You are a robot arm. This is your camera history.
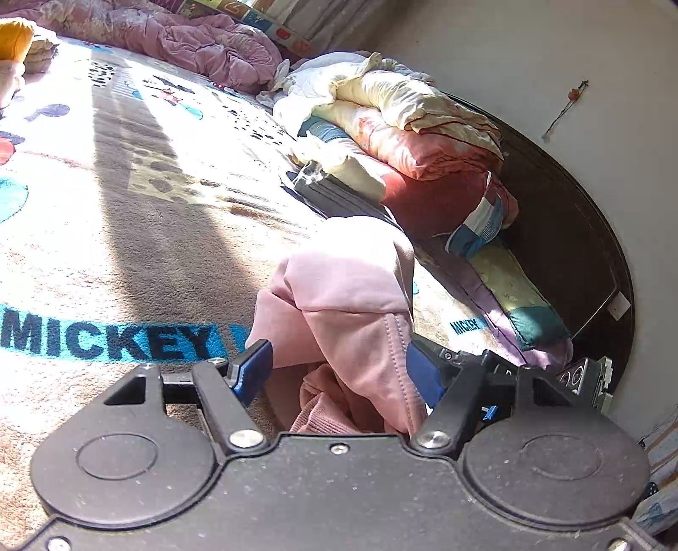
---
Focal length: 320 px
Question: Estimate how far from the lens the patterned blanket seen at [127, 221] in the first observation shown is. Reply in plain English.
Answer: 23.9 centimetres, roughly.

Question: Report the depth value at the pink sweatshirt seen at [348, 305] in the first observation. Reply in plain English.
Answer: 15.6 centimetres or so.

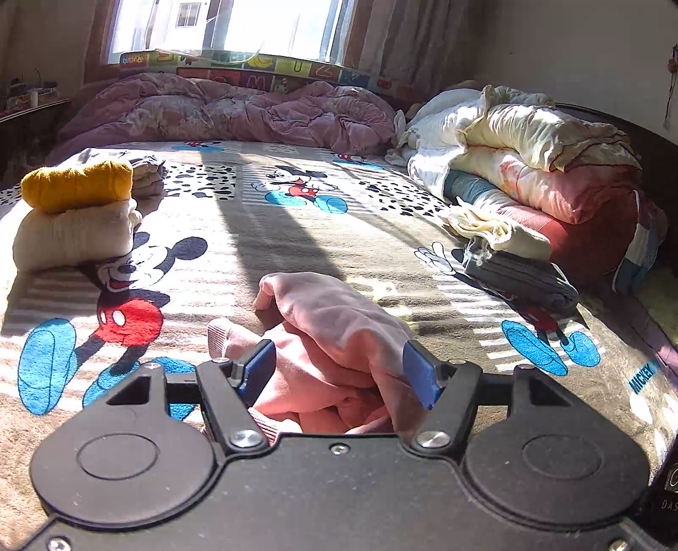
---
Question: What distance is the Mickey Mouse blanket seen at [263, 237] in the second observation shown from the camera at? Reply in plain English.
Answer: It's roughly 49.0 centimetres from the lens.

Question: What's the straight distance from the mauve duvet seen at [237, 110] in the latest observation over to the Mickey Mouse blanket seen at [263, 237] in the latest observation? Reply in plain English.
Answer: The distance is about 100.0 centimetres.

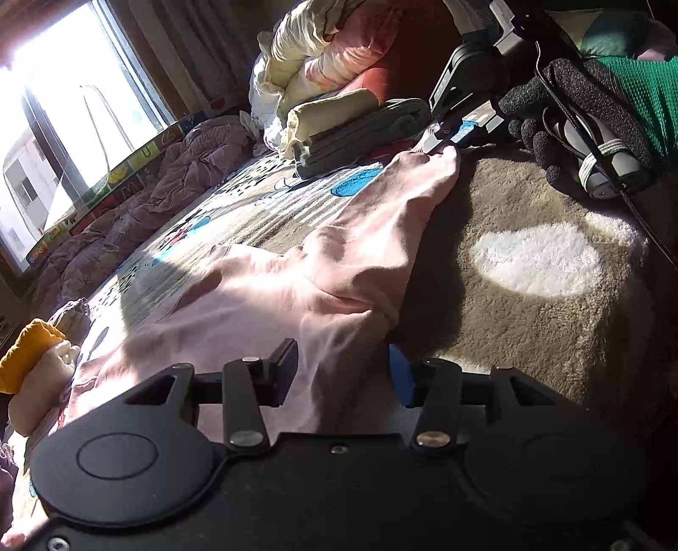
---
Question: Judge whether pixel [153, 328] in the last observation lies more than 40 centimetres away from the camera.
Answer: no

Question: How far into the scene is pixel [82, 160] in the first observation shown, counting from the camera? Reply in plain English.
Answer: I'd say 25.0 centimetres.

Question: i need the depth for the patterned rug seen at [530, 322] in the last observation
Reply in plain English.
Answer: 13.0 centimetres, roughly.

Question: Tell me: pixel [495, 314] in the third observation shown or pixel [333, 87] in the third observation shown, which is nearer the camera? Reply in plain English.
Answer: I'd say pixel [495, 314] in the third observation shown.

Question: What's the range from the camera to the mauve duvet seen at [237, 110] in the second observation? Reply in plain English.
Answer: I'd say 118.5 centimetres.

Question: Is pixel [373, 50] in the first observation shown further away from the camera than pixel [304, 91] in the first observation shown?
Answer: yes

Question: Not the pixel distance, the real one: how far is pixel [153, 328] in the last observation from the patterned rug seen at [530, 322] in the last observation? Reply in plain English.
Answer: Estimated: 33.6 centimetres.

